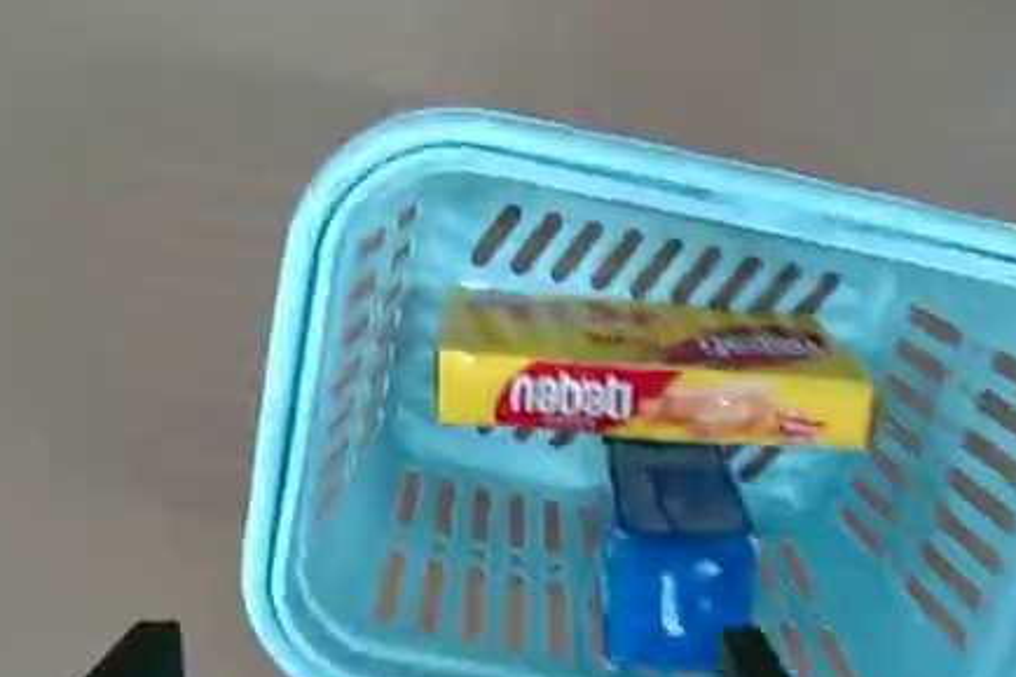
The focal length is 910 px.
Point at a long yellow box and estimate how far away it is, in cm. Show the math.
Location: (621, 368)
Edge pixels: (440, 355), (871, 387)
Span in the image = √((871 - 440)² + (387 - 355)²) = 432 px
Physical span ≈ 19.5 cm
Depth = focal length · physical span / span in the image = 910 · 19.5 / 432 = 41.1 cm
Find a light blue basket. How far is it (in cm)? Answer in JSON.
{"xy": [944, 565], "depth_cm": 41.1}
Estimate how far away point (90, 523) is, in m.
0.533
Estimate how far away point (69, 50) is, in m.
0.455
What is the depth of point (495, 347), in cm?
41.6
